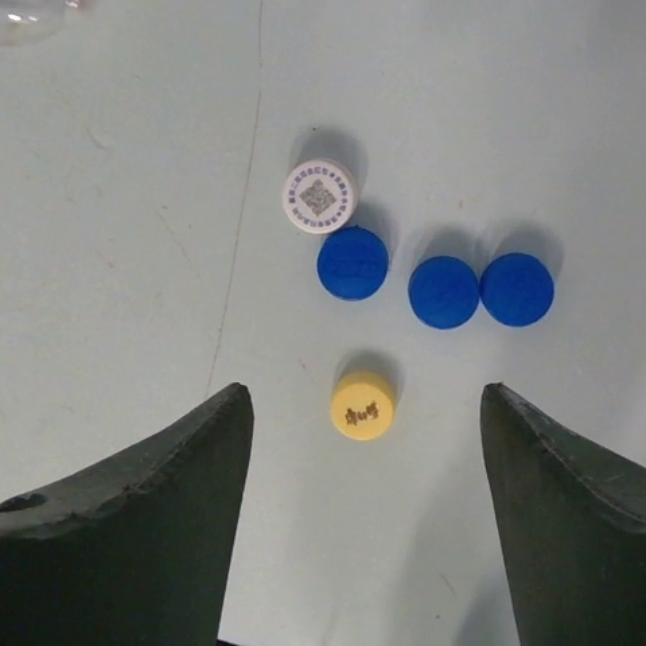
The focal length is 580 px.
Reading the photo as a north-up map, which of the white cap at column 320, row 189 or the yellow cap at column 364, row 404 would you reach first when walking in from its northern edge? The white cap
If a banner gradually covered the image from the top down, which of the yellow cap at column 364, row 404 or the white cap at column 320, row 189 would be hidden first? The white cap
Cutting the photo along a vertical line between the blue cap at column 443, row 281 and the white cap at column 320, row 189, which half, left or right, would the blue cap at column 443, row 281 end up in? Right
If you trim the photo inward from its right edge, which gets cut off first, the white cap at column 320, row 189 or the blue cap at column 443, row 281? The blue cap
